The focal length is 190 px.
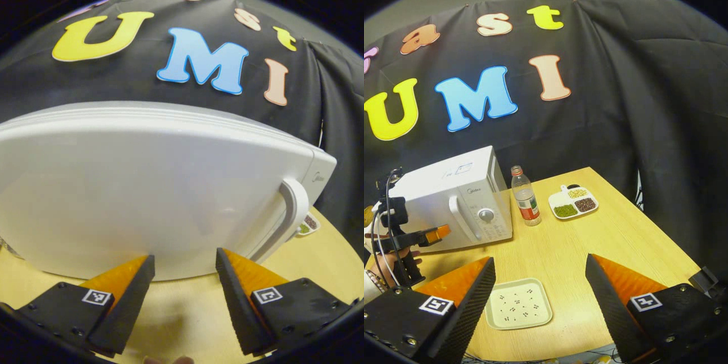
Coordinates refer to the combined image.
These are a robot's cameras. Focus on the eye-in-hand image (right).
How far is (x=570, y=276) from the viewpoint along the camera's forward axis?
0.37 m

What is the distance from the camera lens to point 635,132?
72.0 centimetres

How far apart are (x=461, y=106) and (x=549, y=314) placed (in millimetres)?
820

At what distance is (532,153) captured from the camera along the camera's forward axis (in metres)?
0.77

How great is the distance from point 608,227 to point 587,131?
504mm

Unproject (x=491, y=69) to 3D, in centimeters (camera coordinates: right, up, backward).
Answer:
(-21.6, 52.9, -58.0)

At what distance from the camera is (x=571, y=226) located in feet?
1.75

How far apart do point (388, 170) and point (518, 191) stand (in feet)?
2.21

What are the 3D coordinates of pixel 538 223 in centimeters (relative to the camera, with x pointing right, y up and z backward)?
(-2.5, -15.2, -56.6)

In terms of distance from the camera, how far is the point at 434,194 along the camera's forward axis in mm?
396

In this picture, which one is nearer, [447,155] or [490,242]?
[490,242]

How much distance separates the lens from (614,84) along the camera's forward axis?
0.71 meters

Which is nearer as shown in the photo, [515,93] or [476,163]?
[476,163]

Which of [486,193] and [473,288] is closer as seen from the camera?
[473,288]

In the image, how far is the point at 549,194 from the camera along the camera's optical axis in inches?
28.04

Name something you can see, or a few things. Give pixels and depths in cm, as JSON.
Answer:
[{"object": "square plate", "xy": [518, 303], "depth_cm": 31.7}, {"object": "divided tray", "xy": [573, 202], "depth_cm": 62.5}, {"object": "bottle", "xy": [527, 196], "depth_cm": 51.7}]

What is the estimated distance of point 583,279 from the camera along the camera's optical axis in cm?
35.7

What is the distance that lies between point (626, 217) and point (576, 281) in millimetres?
272
